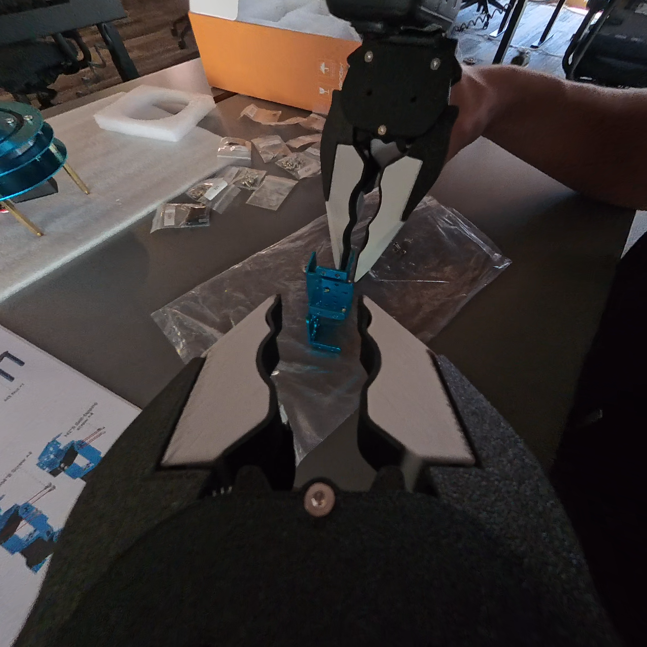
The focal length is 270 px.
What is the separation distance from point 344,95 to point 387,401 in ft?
0.707

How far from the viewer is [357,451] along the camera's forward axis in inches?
7.29

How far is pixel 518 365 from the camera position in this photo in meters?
0.219

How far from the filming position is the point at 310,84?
1.291 feet

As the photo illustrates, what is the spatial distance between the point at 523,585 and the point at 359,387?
0.166 m

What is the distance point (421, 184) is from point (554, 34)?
4613 mm

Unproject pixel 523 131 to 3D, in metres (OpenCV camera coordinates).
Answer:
(0.199, -0.192, 0.271)

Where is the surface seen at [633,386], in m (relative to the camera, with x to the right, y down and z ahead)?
(0.195, 0.040, 0.171)

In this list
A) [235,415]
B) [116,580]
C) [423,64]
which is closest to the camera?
[116,580]

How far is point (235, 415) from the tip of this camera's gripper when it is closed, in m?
0.092

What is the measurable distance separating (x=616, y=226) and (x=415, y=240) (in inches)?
9.15

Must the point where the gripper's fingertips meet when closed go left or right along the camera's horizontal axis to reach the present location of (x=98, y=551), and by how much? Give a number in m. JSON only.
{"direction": "left", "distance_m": 0.040}

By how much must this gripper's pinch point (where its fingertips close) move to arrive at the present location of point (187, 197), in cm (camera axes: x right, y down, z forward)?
(-15.9, -13.3, 16.5)

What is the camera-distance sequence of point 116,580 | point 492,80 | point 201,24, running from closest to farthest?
point 116,580 < point 492,80 < point 201,24

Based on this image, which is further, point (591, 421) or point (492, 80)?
point (492, 80)

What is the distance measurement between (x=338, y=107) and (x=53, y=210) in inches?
12.59

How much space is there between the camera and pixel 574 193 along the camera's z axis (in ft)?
1.098

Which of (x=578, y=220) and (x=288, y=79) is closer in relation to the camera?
(x=578, y=220)

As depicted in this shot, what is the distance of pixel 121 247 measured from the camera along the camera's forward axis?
27.5cm

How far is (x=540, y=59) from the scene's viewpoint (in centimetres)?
257.2

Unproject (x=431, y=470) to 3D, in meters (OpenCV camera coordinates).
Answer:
(0.024, 0.033, 0.061)

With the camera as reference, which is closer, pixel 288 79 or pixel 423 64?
pixel 423 64

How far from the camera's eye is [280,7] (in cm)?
50.9

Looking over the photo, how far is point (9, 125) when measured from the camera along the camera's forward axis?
242 mm

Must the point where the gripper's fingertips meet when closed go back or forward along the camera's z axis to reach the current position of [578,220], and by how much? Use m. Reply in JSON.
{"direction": "forward", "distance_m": 0.157}

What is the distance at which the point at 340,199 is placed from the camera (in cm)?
21.9

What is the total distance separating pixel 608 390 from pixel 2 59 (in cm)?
234.3
